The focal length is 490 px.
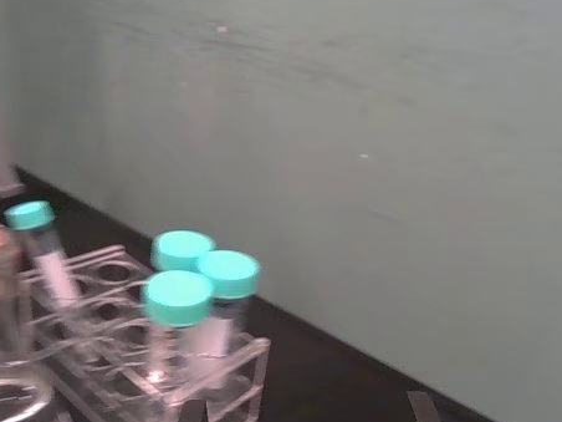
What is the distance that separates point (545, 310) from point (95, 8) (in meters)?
1.013

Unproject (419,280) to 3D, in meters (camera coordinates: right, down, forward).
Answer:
(0.223, 0.113, 0.781)

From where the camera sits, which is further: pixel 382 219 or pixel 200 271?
pixel 382 219

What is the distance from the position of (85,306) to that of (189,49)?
687 millimetres

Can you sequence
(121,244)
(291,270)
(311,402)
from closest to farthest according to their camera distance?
(311,402) < (121,244) < (291,270)

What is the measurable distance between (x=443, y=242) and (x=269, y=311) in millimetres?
383

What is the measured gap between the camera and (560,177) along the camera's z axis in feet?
2.037

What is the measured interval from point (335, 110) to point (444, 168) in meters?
0.196

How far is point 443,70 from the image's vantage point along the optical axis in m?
0.675

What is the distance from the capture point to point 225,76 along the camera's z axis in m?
0.898

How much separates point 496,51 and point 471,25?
47 millimetres

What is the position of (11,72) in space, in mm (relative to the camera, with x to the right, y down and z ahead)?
(-703, -359, 1302)

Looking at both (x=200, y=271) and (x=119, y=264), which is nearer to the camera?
(x=200, y=271)

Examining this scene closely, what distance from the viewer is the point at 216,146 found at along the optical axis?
95.4 centimetres

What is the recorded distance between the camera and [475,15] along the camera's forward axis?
635 mm

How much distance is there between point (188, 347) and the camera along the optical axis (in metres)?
0.258

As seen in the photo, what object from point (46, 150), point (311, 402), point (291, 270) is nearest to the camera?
point (311, 402)

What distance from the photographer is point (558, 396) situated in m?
0.702

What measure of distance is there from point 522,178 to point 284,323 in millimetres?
405

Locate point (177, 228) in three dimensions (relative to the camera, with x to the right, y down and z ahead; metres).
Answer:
(-0.230, 0.040, 1.088)

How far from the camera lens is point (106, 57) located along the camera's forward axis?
106.6 centimetres

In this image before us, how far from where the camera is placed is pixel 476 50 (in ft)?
2.114

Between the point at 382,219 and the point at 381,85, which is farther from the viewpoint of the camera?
the point at 382,219
